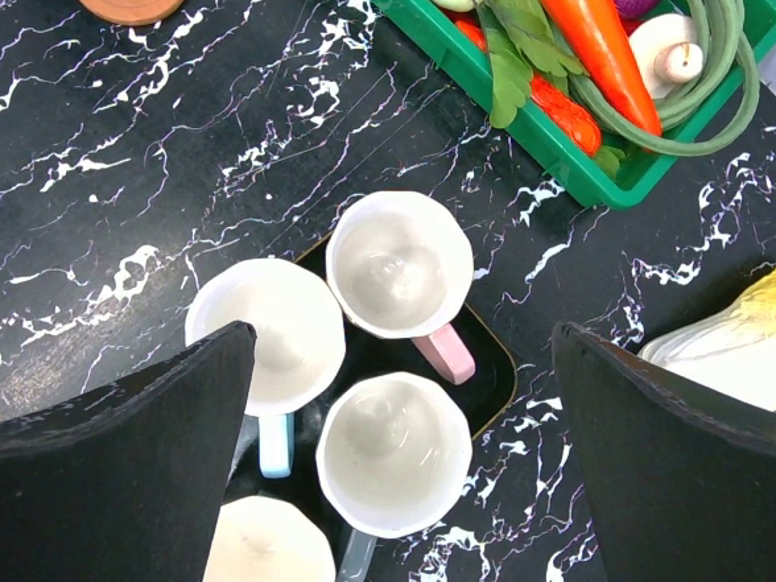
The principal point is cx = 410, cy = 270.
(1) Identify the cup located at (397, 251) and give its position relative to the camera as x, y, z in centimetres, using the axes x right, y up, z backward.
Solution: [-0.8, 1.2, -32.4]
